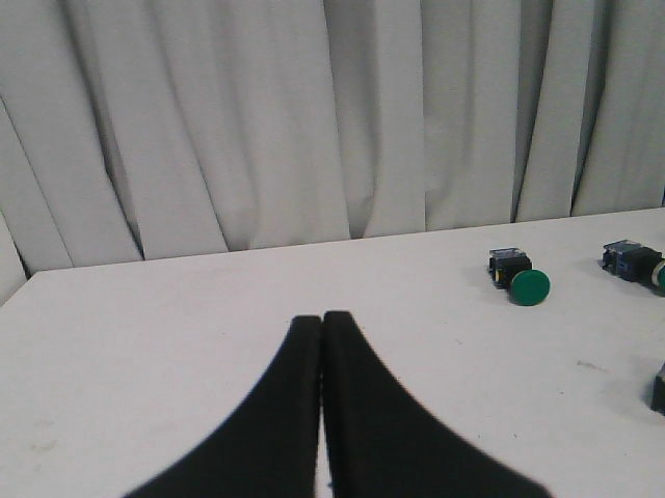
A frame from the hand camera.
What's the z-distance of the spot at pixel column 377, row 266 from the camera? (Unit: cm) about 62.2 cm
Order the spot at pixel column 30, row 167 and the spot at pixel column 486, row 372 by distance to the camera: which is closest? the spot at pixel column 486, row 372
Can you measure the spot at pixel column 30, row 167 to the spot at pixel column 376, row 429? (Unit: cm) about 66.9 cm
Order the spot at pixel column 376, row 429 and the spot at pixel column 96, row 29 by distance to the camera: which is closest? the spot at pixel column 376, row 429
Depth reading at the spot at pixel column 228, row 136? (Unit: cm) about 63.1 cm
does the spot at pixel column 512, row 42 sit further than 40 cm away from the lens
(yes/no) yes
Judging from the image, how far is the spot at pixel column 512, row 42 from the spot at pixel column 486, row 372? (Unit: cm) about 37.9 cm
